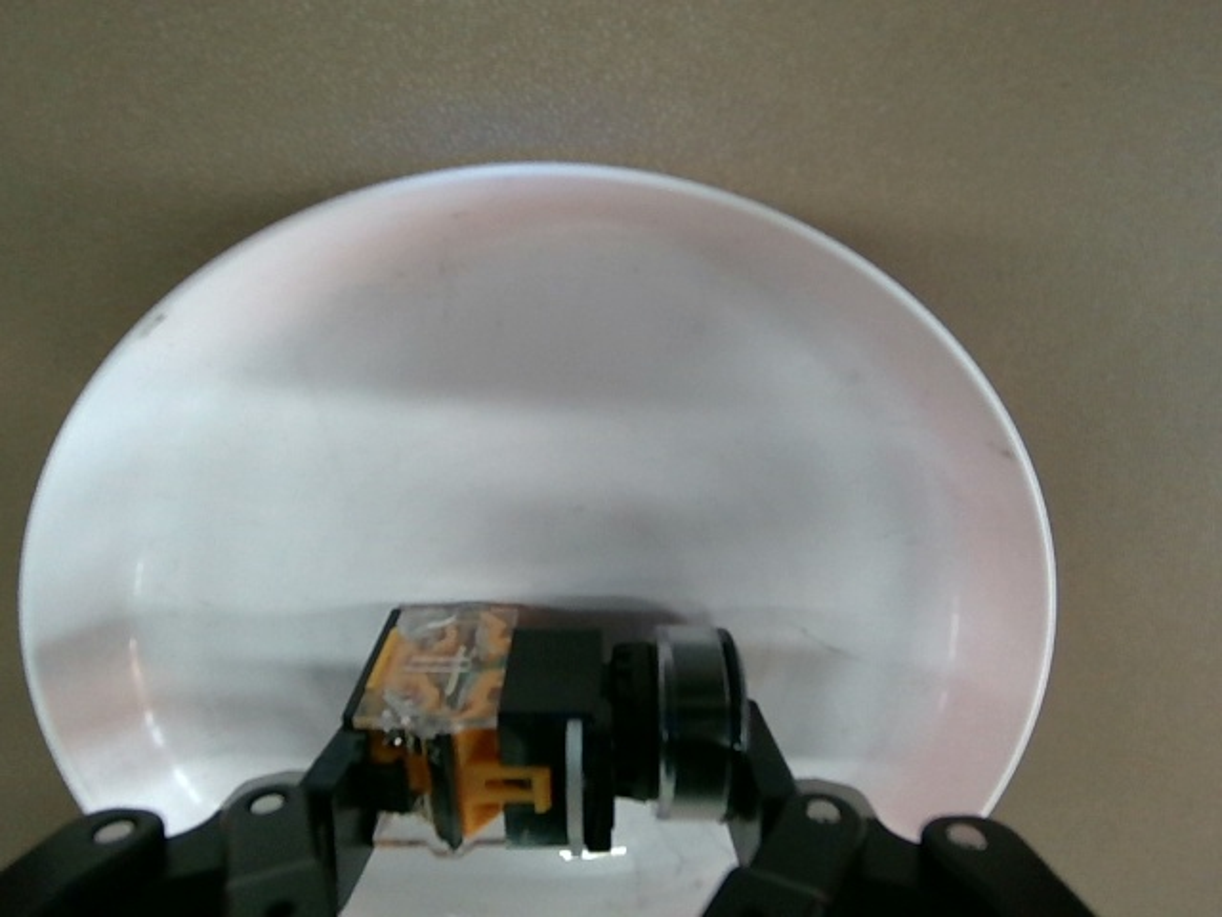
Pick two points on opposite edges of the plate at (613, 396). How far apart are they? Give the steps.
True span ≈ 16.7 cm
Edges: (37, 495), (1041, 501)
Span in pixels = √((1041 − 37)² + (501 − 495)²) = 1004 px
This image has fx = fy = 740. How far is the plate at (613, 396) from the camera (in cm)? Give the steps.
Distance = focal length × true span / span in pixels = 740 × 16.7 / 1004 = 12.3 cm
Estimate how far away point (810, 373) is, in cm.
13.3
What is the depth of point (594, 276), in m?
0.12
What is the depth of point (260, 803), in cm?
11.0
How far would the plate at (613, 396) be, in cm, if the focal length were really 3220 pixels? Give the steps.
Distance = focal length × true span / span in pixels = 3220 × 16.7 / 1004 = 53.6 cm
